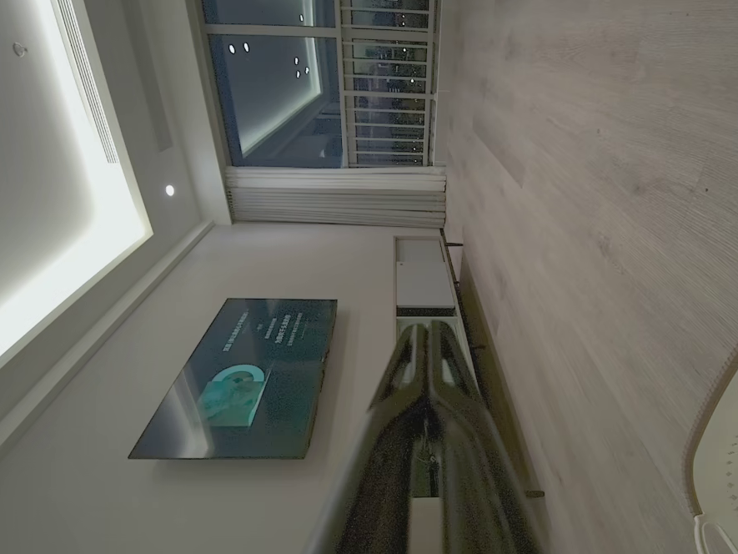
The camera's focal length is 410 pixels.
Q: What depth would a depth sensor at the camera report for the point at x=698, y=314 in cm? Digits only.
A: 63
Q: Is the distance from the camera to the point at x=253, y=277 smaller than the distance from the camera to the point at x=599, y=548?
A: Nope.
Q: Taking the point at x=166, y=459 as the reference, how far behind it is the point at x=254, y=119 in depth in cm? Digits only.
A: 230
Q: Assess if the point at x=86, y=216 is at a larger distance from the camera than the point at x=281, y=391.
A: Yep.
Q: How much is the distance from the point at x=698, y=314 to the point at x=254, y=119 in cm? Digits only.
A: 424
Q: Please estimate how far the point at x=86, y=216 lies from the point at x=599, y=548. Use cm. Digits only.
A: 360
